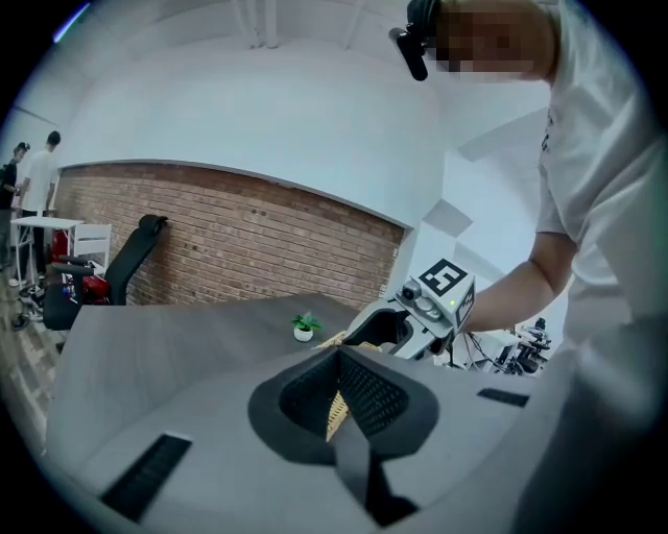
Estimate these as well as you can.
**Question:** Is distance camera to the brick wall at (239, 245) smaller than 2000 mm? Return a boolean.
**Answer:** True

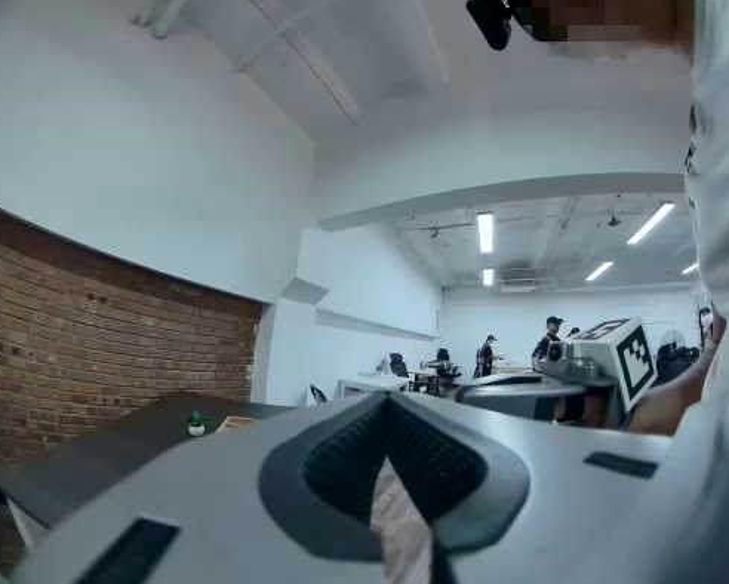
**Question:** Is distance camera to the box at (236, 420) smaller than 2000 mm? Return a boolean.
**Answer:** True

